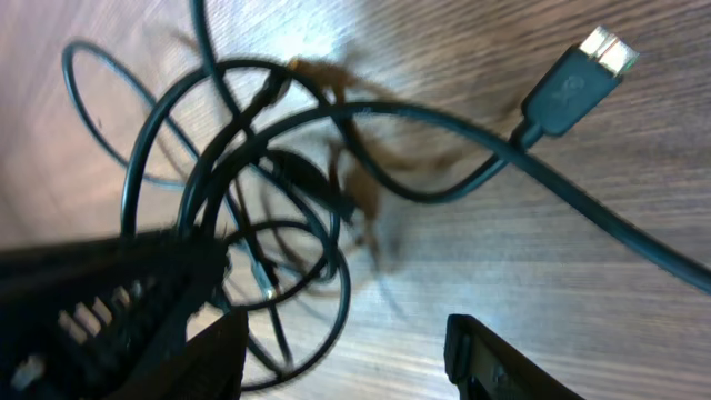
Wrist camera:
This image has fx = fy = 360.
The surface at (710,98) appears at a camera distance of 10.4 centimetres.
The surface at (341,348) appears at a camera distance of 24.8 centimetres.
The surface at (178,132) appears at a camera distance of 24.9 centimetres.
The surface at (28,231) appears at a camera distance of 62.4 centimetres.
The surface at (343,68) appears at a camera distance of 16.6 centimetres.
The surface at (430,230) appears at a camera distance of 17.3 centimetres.
